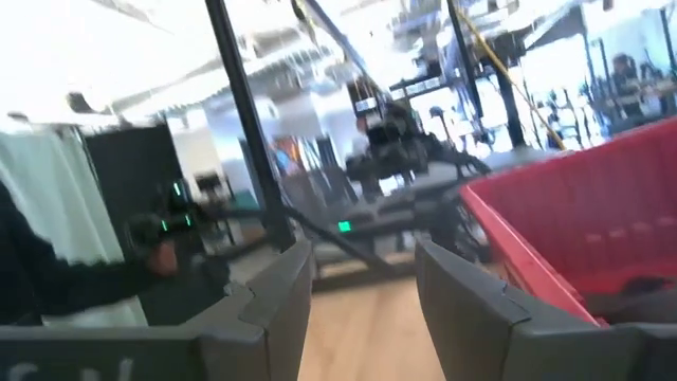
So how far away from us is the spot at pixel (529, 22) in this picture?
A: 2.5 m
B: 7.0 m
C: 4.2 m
C

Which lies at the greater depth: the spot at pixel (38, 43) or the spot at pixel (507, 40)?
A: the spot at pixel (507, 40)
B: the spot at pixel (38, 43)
A

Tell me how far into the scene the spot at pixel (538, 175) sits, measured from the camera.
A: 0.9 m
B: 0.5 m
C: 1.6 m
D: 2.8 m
B

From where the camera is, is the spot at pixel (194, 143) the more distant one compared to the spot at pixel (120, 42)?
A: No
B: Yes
B

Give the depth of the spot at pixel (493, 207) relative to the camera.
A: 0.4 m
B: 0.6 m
B

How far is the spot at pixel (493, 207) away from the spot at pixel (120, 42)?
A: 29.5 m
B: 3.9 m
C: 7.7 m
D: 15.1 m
B

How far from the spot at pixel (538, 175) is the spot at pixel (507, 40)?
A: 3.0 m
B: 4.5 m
B

